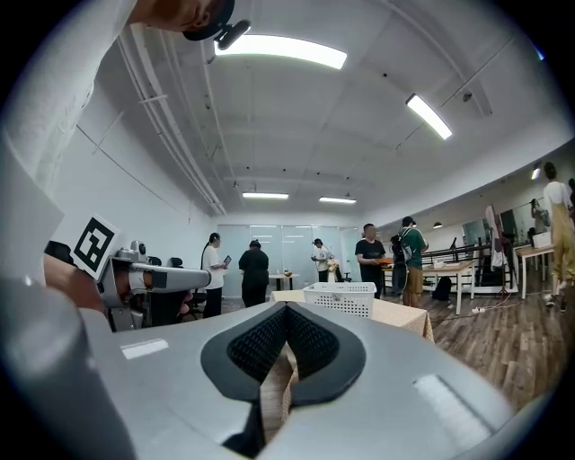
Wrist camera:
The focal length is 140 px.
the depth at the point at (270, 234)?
4.30 m
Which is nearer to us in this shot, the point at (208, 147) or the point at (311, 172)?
The point at (208, 147)
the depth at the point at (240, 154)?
2.94 m
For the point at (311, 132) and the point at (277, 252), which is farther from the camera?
The point at (277, 252)
